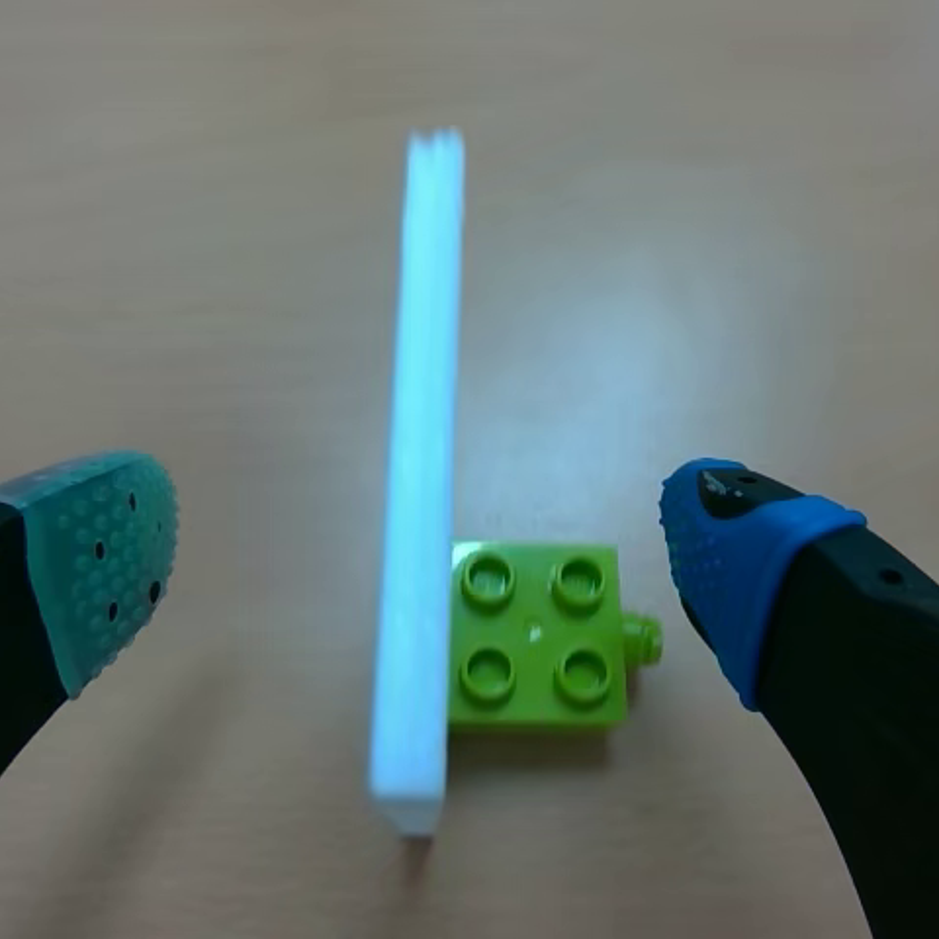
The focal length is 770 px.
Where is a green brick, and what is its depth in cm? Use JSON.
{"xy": [536, 634], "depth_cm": 14.0}
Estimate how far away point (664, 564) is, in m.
0.164
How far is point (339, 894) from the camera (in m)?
0.134
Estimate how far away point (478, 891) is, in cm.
13.6
